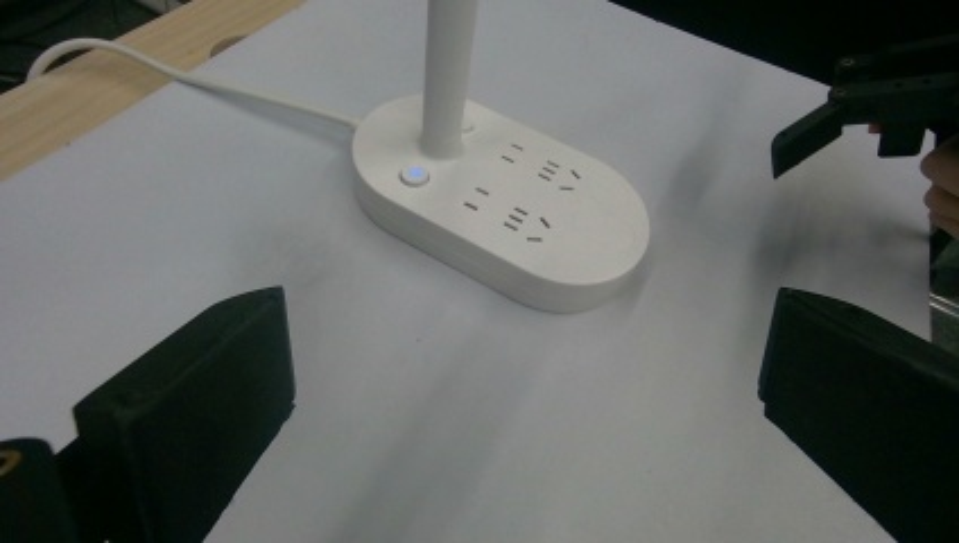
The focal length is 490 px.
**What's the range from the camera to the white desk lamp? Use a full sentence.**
Relative to the camera, the white desk lamp sits at a depth of 10.3 inches.

